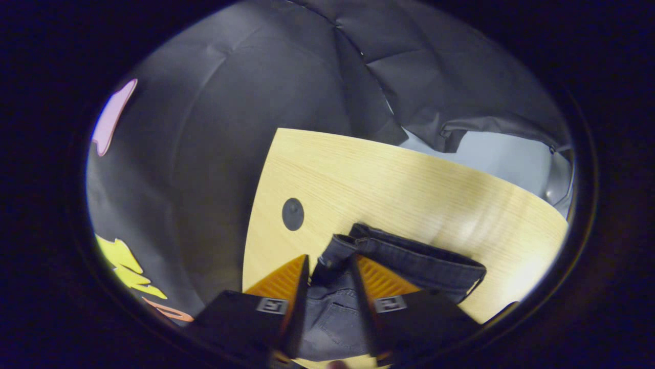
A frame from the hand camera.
the surface at [424, 208] range from camera: 14 cm
foreground pick, the surface at [357, 93] vs the jeans located at [409, 259]: The jeans located at [409, 259]
the surface at [334, 122]-the surface at [204, 134] closer to camera: The surface at [204, 134]
nearer of the surface at [279, 249] and the surface at [385, 302]: The surface at [385, 302]
measured distance the jeans located at [409, 259] to the surface at [385, 302]: 8 cm
the surface at [255, 108] distance to camera: 28 cm
